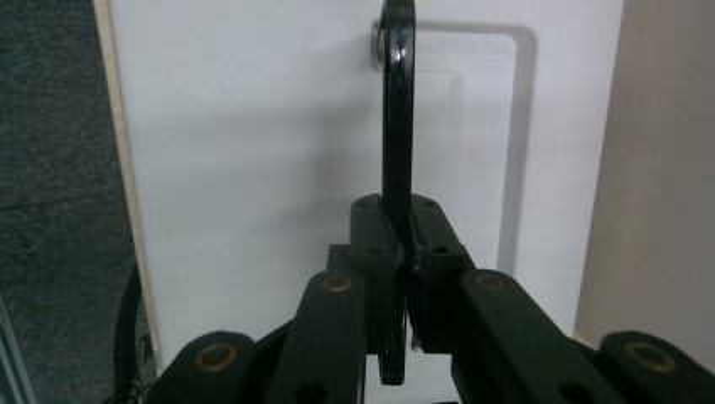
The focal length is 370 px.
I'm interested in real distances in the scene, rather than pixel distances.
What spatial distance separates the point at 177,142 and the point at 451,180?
0.138 meters

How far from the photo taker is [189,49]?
0.537 feet

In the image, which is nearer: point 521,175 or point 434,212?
point 434,212

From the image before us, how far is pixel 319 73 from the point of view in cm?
17.4

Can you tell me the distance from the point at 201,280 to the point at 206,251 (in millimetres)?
17

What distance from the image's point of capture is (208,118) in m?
0.172

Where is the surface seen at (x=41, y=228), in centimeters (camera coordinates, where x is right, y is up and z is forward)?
(-67.9, -5.5, 77.9)

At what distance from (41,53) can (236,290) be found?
813 millimetres

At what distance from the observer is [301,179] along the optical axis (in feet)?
0.608

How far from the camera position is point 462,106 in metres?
0.186

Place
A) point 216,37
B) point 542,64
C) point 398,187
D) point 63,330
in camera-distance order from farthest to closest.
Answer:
point 63,330 > point 542,64 > point 216,37 > point 398,187

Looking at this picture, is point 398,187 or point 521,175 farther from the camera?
point 521,175

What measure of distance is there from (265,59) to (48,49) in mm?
799

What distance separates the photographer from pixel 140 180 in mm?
175

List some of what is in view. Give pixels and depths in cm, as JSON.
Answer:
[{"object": "thin black curved bar", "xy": [397, 110], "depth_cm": 8.8}, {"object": "lid", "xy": [253, 169], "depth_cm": 18.1}]

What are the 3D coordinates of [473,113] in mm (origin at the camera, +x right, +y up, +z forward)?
(59, 46, 188)

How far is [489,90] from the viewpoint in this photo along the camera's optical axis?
0.186m

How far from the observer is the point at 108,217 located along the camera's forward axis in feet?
2.599
